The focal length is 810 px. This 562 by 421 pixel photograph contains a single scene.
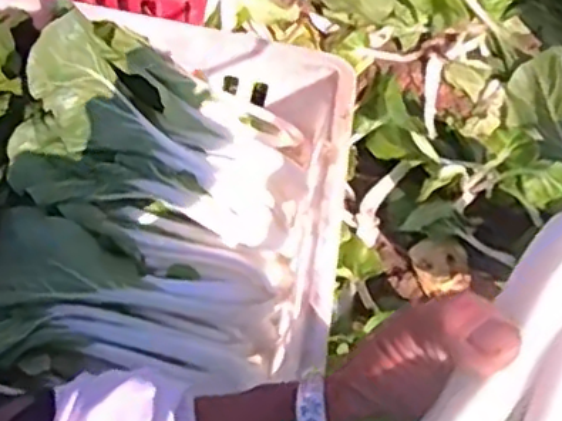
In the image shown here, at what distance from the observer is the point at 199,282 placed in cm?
61.8

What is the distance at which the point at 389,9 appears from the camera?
1.121 meters

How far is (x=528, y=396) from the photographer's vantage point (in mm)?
271

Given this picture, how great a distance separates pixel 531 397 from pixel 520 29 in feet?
3.217

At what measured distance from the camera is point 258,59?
2.247ft

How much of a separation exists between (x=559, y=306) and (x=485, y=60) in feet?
2.924

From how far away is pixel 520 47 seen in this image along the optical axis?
1.135 m

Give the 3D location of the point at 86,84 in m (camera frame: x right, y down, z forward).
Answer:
(-0.149, -0.096, 0.599)

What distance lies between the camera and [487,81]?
3.617 feet

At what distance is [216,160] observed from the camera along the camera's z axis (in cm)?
67.0

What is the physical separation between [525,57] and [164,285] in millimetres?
708

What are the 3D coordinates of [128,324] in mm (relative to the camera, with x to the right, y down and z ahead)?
(-112, 81, 594)

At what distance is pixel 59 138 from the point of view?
0.591 metres

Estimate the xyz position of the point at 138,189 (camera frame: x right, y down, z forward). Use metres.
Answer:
(-0.112, -0.017, 0.629)

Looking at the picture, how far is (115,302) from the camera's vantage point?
0.581m
